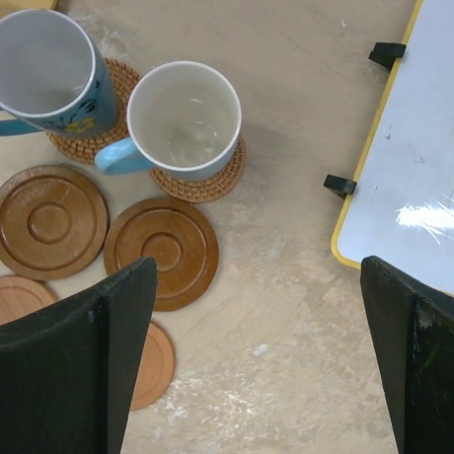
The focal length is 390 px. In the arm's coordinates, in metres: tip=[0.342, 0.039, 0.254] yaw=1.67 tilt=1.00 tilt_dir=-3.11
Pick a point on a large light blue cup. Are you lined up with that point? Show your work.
Large light blue cup: pixel (42, 71)
Going straight down, the gripper lands at: (238, 262)
Error right in the image: about -0.169 m
Error up in the image: about 0.163 m
Image right, in the arm's axes = (cos(yaw), sin(yaw)) = (cos(1.67), sin(1.67)) = (-0.099, 0.995)
Image up, in the arm's axes = (-sin(yaw), cos(yaw)) = (-0.995, -0.099)
Move = error right * image right + error up * image up = -0.169 * (-0.099, 0.995) + 0.163 * (-0.995, -0.099) = (-0.145, -0.184) m
Target = tip + move = (0.342, 0.039) + (-0.145, -0.184) = (0.197, -0.145) m
Distance to move = sqrt((-0.145)^2 + (-0.184)^2) = 0.234 m
Lined up (within 0.02 m)? 0.234 >= 0.02, so no
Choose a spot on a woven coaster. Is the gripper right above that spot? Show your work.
Woven coaster: pixel (80, 150)
Going straight down, the gripper lands at: (238, 262)
Error right in the image: about -0.154 m
Error up in the image: about 0.109 m
Image right, in the arm's axes = (cos(yaw), sin(yaw)) = (cos(1.67), sin(1.67)) = (-0.099, 0.995)
Image up, in the arm's axes = (-sin(yaw), cos(yaw)) = (-0.995, -0.099)
Move = error right * image right + error up * image up = -0.154 * (-0.099, 0.995) + 0.109 * (-0.995, -0.099) = (-0.093, -0.164) m
Target = tip + move = (0.342, 0.039) + (-0.093, -0.164) = (0.249, -0.125) m
Distance to move = sqrt((-0.093)^2 + (-0.164)^2) = 0.189 m
Lined up (within 0.02 m)? 0.189 >= 0.02, so no
